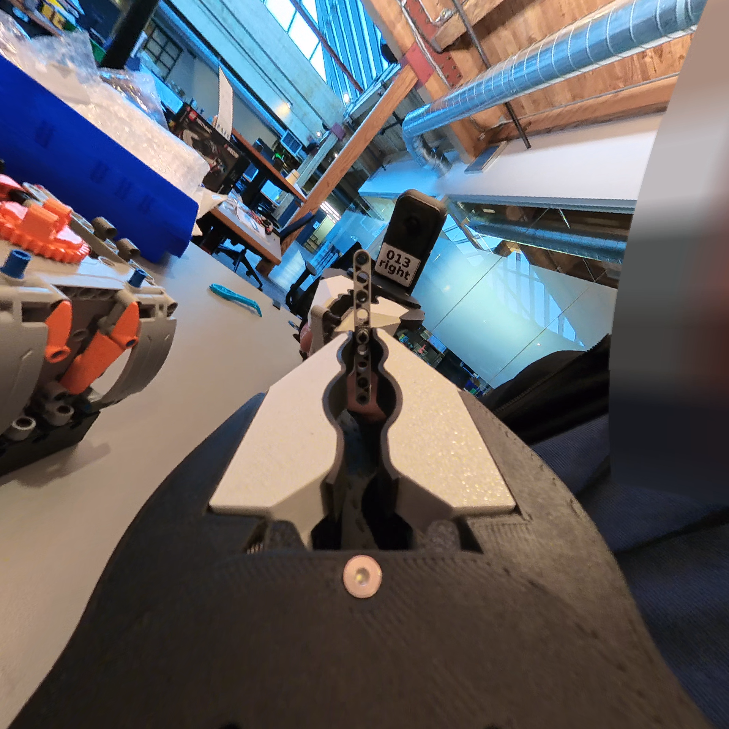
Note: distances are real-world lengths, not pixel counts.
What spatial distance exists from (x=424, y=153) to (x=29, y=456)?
499.4cm

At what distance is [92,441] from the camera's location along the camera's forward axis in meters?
0.179

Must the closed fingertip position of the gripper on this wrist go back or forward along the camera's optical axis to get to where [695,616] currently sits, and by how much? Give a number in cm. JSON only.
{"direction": "forward", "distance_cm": 3.5}

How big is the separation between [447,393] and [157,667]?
81 millimetres

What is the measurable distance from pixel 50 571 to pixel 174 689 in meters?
0.144

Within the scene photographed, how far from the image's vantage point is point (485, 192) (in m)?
3.366

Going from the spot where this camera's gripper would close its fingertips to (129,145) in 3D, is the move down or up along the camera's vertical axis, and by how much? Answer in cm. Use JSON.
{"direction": "up", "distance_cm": 24.4}

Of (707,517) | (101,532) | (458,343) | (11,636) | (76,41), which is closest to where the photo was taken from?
(11,636)

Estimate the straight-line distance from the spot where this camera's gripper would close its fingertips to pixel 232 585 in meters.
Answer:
0.117

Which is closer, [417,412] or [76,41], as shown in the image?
[417,412]

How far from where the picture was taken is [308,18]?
14.283 feet

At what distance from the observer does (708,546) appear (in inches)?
8.03

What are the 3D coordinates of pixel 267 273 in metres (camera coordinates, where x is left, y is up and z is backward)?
(1.248, 1.170, -3.936)

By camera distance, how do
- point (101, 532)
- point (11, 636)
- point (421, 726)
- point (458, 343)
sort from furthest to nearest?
point (458, 343) → point (101, 532) → point (11, 636) → point (421, 726)

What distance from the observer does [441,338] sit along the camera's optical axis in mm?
2955

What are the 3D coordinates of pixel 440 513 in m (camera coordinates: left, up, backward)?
(-0.016, -0.031, -0.064)

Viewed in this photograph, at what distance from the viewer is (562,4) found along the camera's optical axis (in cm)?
238.4

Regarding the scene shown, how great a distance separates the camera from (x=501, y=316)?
2503 mm

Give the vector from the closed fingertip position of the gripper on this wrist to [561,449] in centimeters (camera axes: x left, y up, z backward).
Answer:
(-19.8, -10.1, -15.6)

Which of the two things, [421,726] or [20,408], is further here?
[20,408]

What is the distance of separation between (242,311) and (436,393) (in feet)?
1.562

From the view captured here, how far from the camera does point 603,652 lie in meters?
0.042

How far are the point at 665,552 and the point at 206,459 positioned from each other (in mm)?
307

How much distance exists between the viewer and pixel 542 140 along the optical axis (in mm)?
3074

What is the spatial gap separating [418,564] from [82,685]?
4.9cm

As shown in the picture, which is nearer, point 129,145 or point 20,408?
point 20,408

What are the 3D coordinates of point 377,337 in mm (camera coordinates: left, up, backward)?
(-5, 11, -123)
